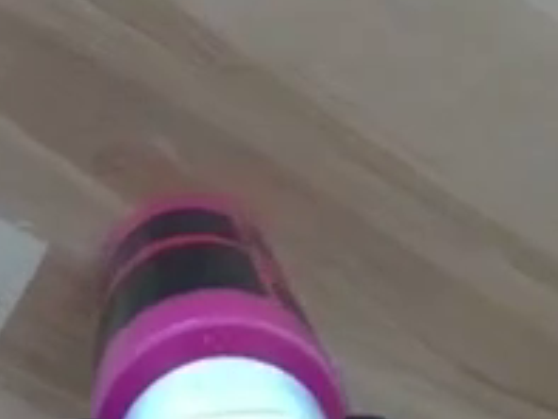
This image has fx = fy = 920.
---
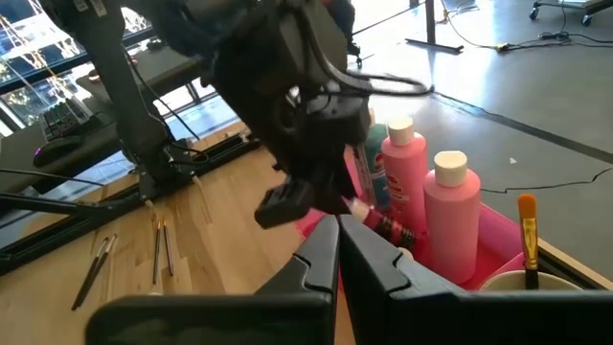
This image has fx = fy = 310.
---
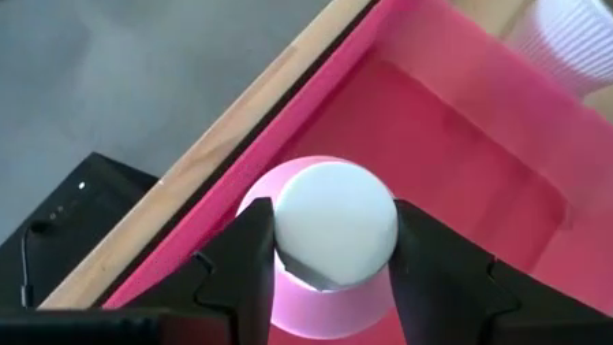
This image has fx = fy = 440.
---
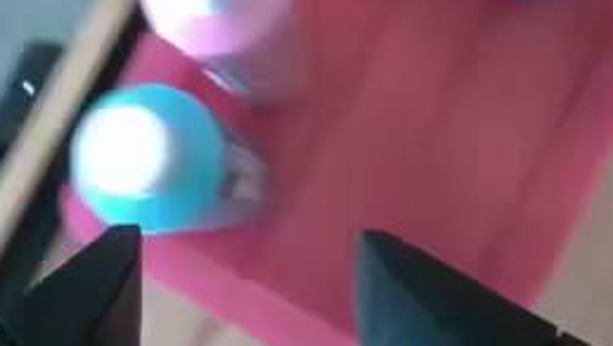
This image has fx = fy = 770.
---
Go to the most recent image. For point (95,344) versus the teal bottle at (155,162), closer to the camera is point (95,344).
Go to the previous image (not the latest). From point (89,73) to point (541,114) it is 47.1 inches.
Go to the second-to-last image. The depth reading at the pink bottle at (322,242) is 3.5 inches.
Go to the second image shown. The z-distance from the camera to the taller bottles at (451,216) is 11.1 inches.
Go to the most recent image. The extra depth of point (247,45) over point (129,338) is 6.2 inches.
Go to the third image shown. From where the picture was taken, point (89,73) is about 46.3 inches away.
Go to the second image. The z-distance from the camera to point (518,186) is 58.3 inches.
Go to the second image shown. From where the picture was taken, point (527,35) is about 105.2 inches away.
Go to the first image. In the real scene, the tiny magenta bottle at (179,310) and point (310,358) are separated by 0.7 inches, point to point.
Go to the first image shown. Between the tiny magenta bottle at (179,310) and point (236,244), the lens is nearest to the tiny magenta bottle at (179,310).
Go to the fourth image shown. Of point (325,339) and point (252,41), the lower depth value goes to point (252,41).
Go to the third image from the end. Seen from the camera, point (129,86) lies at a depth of 19.9 inches.
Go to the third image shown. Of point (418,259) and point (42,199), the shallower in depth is point (418,259).
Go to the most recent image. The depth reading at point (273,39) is 10.3 inches.
